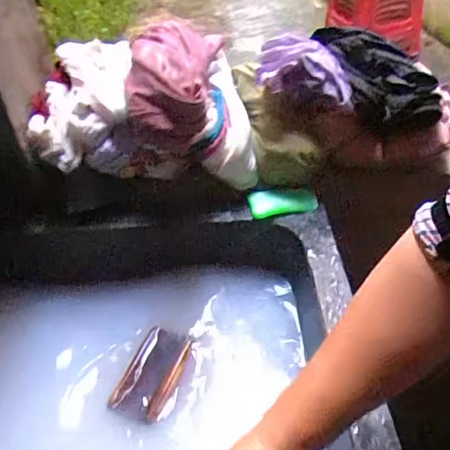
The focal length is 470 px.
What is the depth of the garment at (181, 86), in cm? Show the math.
Edge pixels: (184, 22), (156, 147)
Real size ≈ 16.6 cm
Apparent size = sqrt((184 - 156)^2 + (147 - 22)^2) = 128 px
Distance = focal length * real size / apparent size = 470 * 16.6 / 128 = 61.0 cm
